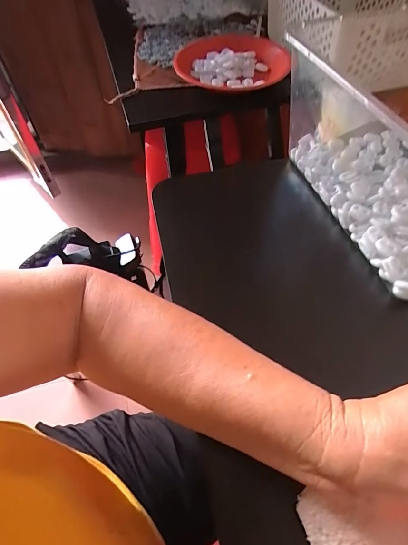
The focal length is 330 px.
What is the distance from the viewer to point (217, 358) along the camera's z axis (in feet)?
0.717

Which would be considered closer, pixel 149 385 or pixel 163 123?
pixel 149 385

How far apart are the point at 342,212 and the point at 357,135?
0.177 metres

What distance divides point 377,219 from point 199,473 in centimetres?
35.7

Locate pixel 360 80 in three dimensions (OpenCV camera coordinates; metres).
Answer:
(0.243, -0.298, 0.513)

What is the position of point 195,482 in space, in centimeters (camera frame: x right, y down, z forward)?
(-1.0, 25.1, 39.4)

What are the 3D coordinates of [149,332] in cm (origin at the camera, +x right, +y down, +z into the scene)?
(-3.9, 4.3, 23.4)

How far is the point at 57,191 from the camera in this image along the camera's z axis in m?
1.415

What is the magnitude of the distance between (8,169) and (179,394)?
1.813 metres

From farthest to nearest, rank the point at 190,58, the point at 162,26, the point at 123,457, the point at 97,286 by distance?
the point at 162,26 → the point at 190,58 → the point at 123,457 → the point at 97,286

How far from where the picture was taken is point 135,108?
57.5cm

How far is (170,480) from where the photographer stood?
0.393 m

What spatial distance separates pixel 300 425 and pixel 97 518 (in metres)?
0.162

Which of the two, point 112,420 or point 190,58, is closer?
point 112,420

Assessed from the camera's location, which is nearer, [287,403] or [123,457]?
[287,403]

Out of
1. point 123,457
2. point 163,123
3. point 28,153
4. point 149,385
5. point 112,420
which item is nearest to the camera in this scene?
point 149,385

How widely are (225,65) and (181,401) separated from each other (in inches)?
23.20

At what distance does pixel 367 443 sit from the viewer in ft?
0.545

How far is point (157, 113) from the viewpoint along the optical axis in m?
0.604

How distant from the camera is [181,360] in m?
0.220

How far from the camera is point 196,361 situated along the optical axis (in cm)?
21.8

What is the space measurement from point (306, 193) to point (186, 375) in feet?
0.965

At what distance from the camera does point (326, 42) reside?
49.0 cm
